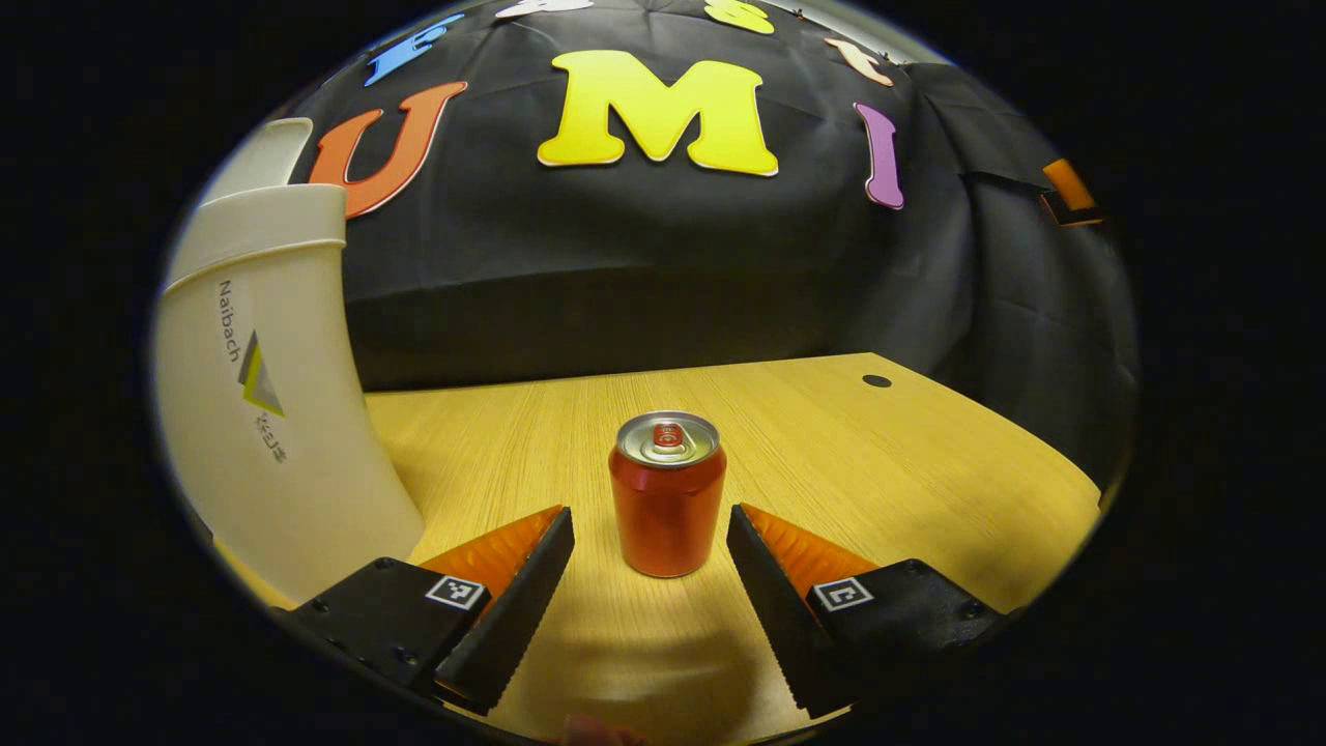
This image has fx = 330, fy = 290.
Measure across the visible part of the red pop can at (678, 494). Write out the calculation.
Physical size ≈ 5.2 cm
Opposite edges: (613, 494), (720, 494)
Size in pixels = 720 - 613 = 107 px
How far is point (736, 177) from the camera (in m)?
0.38
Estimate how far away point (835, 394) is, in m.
0.41
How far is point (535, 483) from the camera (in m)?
0.27
